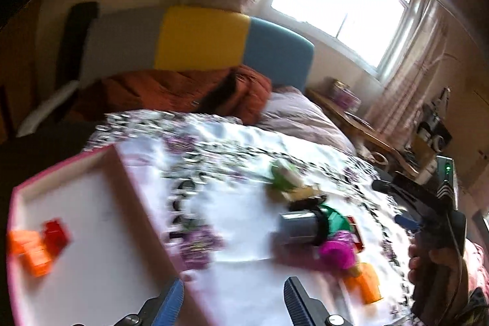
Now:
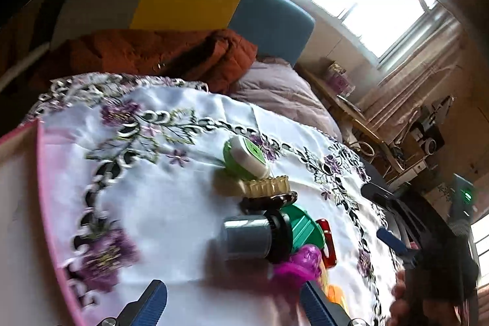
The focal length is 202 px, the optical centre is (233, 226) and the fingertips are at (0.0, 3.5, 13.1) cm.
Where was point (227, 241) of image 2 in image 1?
[288, 229]
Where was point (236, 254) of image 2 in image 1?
[295, 238]
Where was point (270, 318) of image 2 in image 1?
[322, 288]
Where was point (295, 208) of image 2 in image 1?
[327, 207]
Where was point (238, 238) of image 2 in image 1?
[296, 226]
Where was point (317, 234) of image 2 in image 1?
[346, 225]
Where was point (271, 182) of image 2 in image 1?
[308, 189]
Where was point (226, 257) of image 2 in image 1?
[288, 241]
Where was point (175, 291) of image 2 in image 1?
[253, 267]
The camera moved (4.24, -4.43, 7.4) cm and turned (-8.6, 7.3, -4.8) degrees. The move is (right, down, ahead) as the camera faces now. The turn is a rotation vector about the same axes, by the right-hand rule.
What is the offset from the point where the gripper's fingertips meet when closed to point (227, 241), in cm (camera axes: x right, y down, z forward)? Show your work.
Match in image 1: (288, 229)
Lens distortion: small
Without the rotation = (288, 229) rotated by (8.6, -7.3, 4.8) degrees = (262, 202)
Shift in y = 202 - 241 = -39 px
Pixels from centre = 202 - 226 = -24 px
Depth = (focal length * move down - pixels from centre * move ahead) / shift = (202 * (-4.43) - (-24) * 7.4) / (-39) = (-894.86 - (-177.6)) / (-39) = -717.26 / (-39) = 18.4 cm
Right of the camera = (x - centre x) * depth / focal length = (227 - 233) * 18.4 / 202 = -0.5 cm
Down from the camera = (y - centre y) * depth / focal length = (241 - 226) * 18.4 / 202 = 1.4 cm
Offset = (right, down, depth) - fingertips = (-0.5, 1.4, 18.4) - (0.0, 3.5, 13.1) = (-0.5, -2.1, 5.3) cm
Between the fingers? no
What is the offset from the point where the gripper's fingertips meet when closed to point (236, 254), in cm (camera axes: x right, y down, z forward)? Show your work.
Match in image 1: (295, 238)
Lens distortion: small
Without the rotation = (295, 238) rotated by (8.6, -7.3, 4.8) degrees = (268, 212)
Shift in y = 212 - 254 = -42 px
Pixels from centre = 212 - 226 = -14 px
Depth = (focal length * move down - pixels from centre * move ahead) / shift = (202 * (-4.43) - (-14) * 7.4) / (-42) = (-894.86 - (-103.6)) / (-42) = -791.26 / (-42) = 18.8 cm
Right of the camera = (x - centre x) * depth / focal length = (236 - 233) * 18.8 / 202 = 0.3 cm
Down from the camera = (y - centre y) * depth / focal length = (254 - 226) * 18.8 / 202 = 2.6 cm
Offset = (right, down, depth) - fingertips = (0.3, 2.6, 18.8) - (0.0, 3.5, 13.1) = (0.3, -0.9, 5.7) cm
Between the fingers? no
